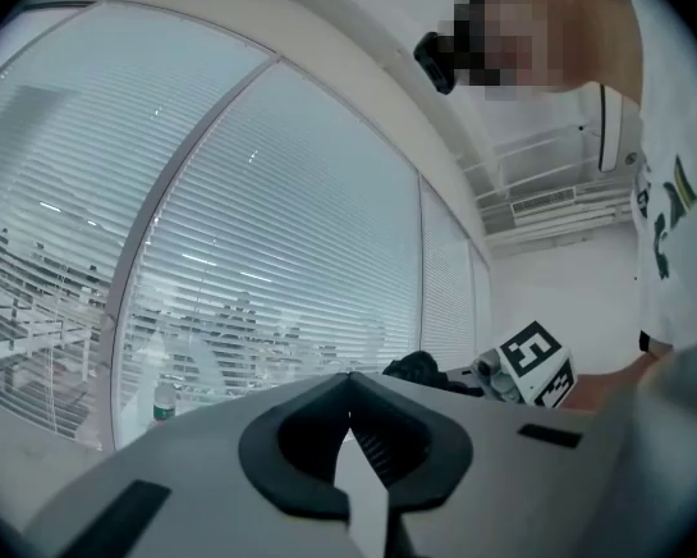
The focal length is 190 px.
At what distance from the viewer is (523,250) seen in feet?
8.998

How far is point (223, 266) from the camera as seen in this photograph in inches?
17.45

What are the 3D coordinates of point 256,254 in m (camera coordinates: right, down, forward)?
(-0.255, -0.071, 0.506)

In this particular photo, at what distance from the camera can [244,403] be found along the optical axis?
66 mm

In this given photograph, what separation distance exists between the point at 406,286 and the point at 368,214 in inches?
15.76

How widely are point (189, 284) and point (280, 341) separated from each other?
10.88 inches

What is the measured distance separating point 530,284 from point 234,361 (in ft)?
13.010

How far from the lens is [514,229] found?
256.7 cm

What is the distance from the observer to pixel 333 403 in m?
0.084

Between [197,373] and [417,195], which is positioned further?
[417,195]

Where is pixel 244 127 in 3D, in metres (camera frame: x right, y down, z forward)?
(-0.347, -0.513, 0.514)

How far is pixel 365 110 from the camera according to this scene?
100.3 cm

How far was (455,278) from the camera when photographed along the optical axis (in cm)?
149.3

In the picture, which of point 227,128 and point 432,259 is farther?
point 432,259

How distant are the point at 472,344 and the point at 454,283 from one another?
0.726 meters

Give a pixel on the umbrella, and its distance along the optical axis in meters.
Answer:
(417, 367), 0.168 meters

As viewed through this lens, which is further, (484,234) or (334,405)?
(484,234)

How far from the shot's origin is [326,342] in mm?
606
